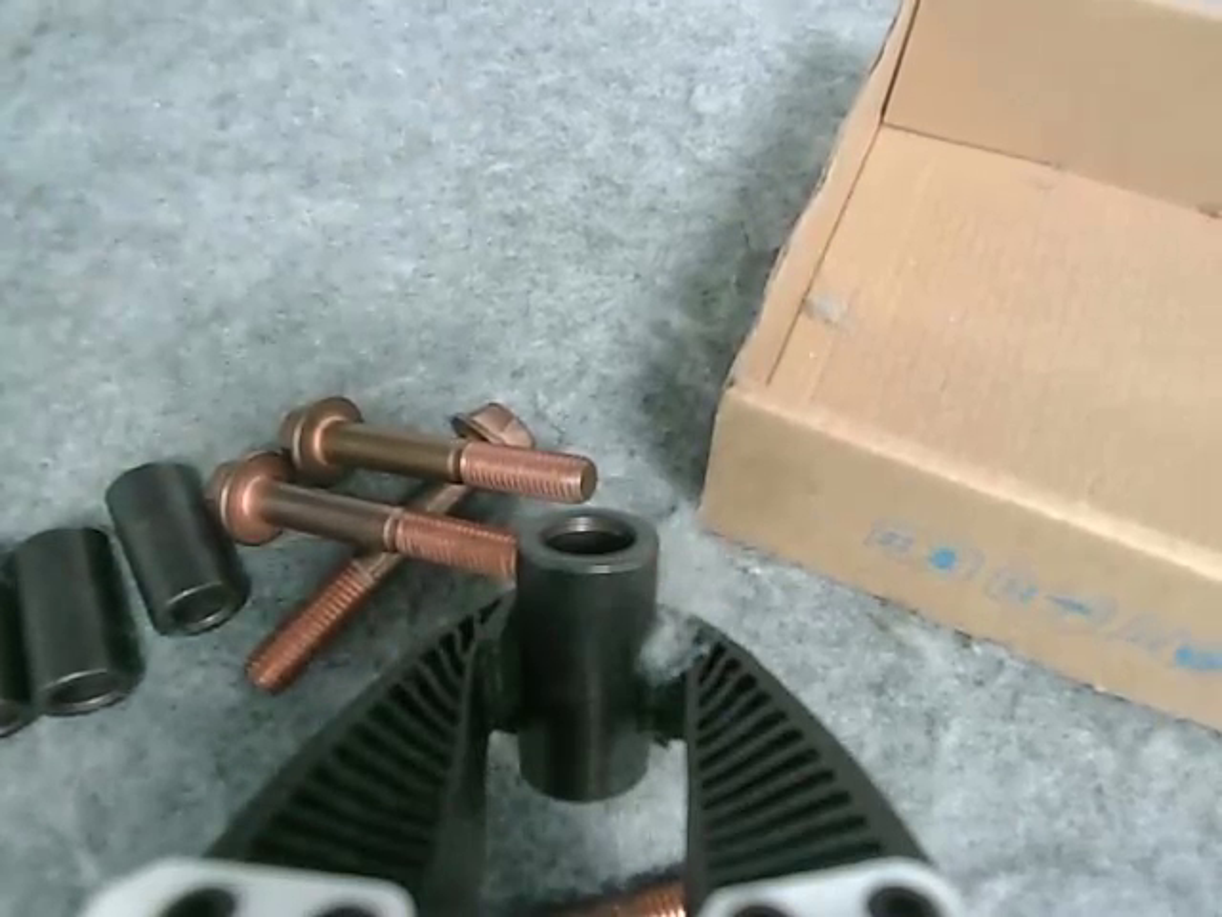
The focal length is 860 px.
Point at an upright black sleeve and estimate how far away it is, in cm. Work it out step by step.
Position in the image: (587, 572)
Edge pixels: (577, 801), (588, 513)
Size in the image = √((588 − 577)² + (801 − 513)²) = 288 px
Actual size ≈ 4.0 cm
Distance from the camera = focal length × actual size ÷ size in the image = 860 × 4.0 ÷ 288 = 11.9 cm
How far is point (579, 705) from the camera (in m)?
0.115
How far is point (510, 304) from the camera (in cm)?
22.2
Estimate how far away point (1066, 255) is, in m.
0.230
